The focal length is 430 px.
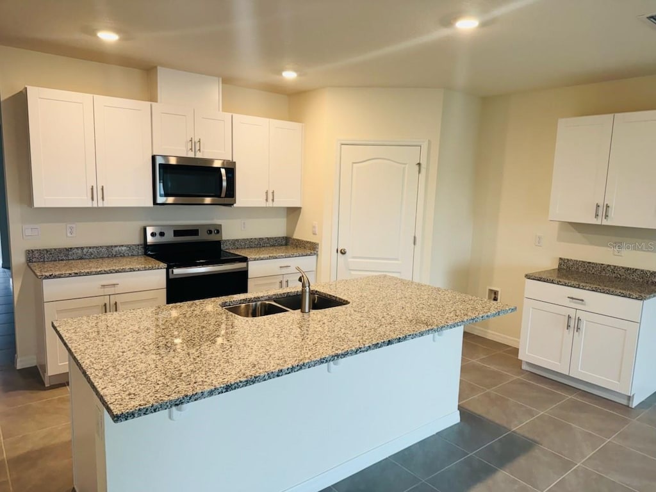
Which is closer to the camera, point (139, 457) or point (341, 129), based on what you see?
point (139, 457)

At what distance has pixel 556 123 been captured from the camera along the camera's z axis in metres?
3.96

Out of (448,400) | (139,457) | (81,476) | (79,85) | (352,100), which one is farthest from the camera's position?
(352,100)

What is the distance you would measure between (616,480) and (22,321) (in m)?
4.29

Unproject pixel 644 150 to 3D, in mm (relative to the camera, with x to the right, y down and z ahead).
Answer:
(2352, -708, 3178)

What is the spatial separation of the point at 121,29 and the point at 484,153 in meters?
3.51

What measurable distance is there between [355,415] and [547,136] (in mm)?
3230

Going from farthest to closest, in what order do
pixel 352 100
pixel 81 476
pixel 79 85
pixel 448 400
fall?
pixel 352 100, pixel 79 85, pixel 448 400, pixel 81 476

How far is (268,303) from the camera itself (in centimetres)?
248

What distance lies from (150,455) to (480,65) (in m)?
3.30

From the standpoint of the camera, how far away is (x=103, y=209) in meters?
3.70

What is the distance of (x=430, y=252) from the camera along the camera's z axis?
13.9 feet

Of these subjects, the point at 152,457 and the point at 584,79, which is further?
the point at 584,79

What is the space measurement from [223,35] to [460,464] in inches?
119

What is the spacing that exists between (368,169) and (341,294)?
1920 mm

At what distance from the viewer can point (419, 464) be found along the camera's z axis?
2459mm

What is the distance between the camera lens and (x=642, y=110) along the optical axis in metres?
3.41

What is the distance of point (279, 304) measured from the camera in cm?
254

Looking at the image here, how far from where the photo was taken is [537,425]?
9.58 ft

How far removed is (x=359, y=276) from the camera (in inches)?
173

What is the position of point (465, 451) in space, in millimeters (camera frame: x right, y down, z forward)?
(833, 1249, 2590)

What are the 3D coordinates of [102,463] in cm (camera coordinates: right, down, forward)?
(-85, 81, 160)

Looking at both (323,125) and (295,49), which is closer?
(295,49)
